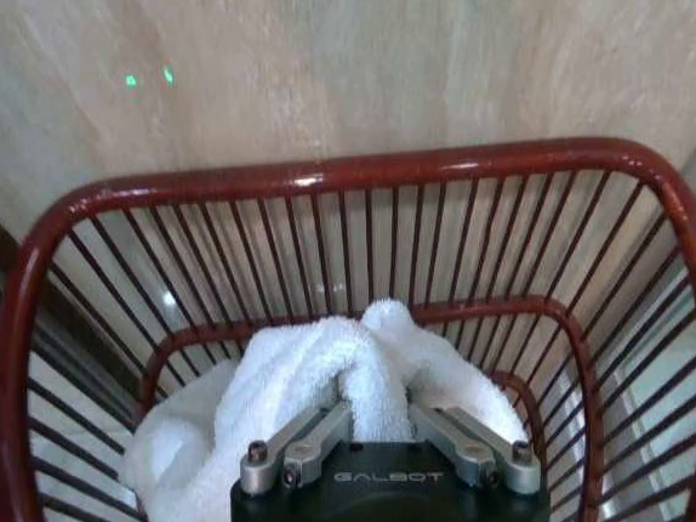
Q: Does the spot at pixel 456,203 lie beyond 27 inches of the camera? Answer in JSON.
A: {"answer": false}
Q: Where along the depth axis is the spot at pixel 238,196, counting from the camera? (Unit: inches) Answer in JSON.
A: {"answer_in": 11.9}
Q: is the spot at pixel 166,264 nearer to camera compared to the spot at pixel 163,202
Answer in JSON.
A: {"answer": false}
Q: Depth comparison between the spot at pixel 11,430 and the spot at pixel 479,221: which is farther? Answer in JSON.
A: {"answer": "spot at pixel 479,221"}
